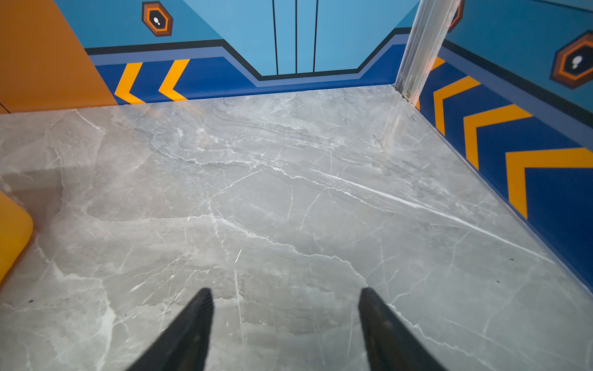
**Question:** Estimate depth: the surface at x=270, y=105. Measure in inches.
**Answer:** 14.3

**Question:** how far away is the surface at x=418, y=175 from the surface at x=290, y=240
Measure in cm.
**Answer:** 17.3

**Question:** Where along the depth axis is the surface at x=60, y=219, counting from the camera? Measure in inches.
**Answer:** 8.7

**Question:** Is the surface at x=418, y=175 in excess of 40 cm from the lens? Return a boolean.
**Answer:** false

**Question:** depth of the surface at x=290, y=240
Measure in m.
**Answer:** 0.201

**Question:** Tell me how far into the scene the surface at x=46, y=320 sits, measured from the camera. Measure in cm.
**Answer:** 16.2

